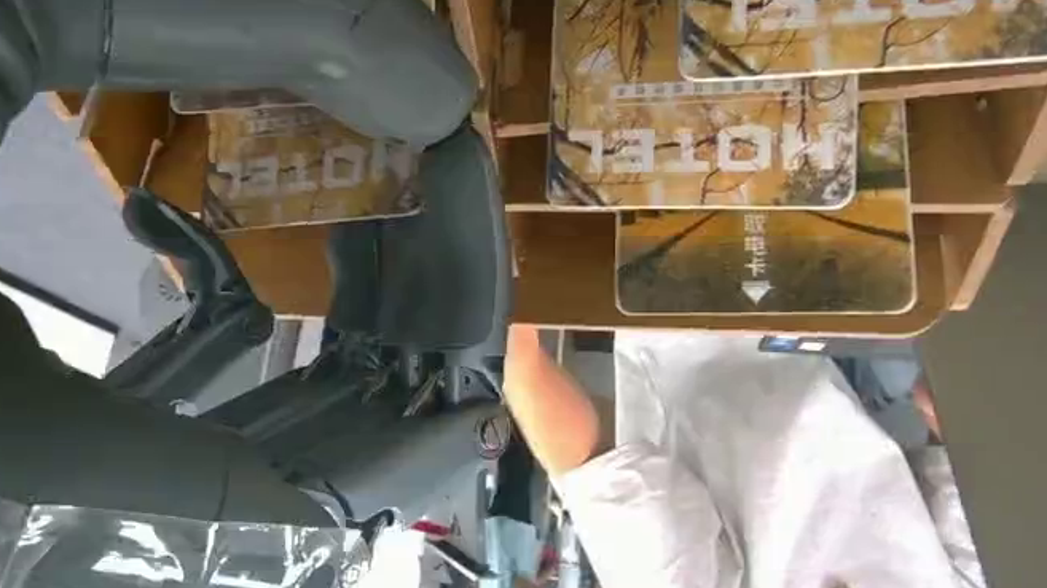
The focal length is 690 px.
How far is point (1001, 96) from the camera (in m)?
0.135
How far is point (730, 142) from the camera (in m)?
0.127
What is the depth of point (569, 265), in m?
0.177
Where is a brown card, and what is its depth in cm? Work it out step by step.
Position in the image: (665, 142)
Endpoints: (553, 86), (854, 86)
Span in the image = 854 - 553 = 301 px
True span ~ 5.4 cm
Distance = focal length * true span / span in the image = 690 * 5.4 / 301 = 12.4 cm
